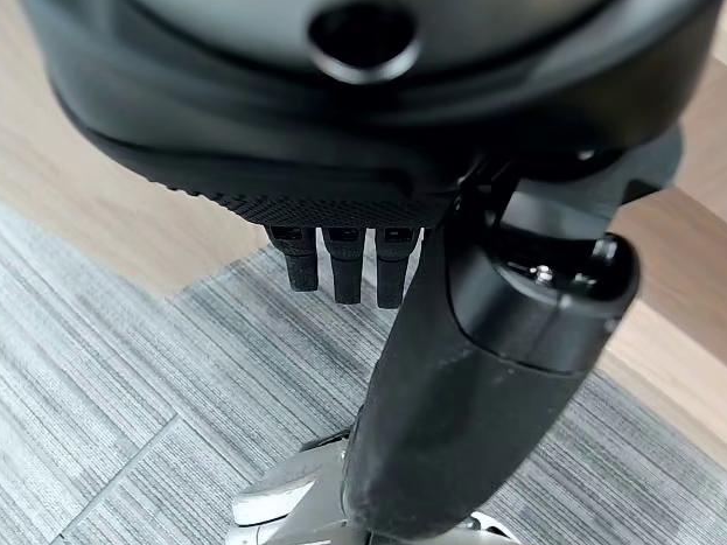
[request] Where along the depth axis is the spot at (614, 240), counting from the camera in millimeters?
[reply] 67
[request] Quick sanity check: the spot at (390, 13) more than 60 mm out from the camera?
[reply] no
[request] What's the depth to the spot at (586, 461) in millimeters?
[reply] 542
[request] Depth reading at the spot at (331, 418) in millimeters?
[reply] 600
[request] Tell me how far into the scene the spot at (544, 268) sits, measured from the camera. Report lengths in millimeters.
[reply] 69
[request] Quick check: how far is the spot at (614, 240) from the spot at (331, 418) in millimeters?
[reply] 600
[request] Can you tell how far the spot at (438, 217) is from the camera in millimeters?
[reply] 85
